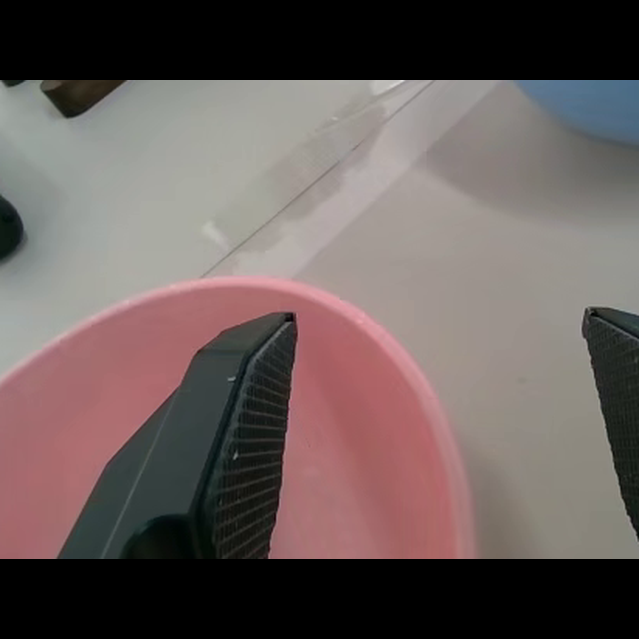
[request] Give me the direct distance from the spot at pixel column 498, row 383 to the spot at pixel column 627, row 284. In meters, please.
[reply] 0.048 m
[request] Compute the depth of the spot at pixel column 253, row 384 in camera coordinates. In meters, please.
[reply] 0.078 m
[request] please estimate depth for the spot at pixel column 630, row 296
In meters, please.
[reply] 0.165 m
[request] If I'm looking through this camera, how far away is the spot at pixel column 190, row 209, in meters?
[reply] 0.284 m
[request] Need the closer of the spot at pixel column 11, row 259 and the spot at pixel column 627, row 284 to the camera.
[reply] the spot at pixel column 627, row 284
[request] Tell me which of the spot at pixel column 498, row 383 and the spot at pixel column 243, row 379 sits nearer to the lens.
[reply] the spot at pixel column 243, row 379
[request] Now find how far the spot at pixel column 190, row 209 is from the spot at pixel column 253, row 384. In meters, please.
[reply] 0.220 m
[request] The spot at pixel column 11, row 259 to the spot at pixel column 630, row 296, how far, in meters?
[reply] 0.288 m
